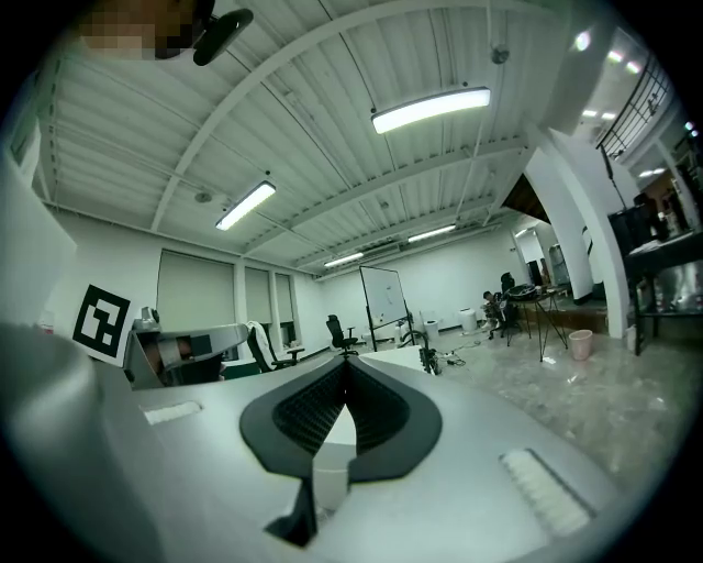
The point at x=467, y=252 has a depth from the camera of 4.11 metres.
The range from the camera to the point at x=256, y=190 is 1.55 metres.
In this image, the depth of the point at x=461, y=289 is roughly 4.08 metres.
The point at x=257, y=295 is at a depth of 3.67 metres.
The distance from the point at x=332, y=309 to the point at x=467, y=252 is 4.28 metres.
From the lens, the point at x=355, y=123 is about 1.34 metres away.
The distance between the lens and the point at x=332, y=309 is 4.94 metres.
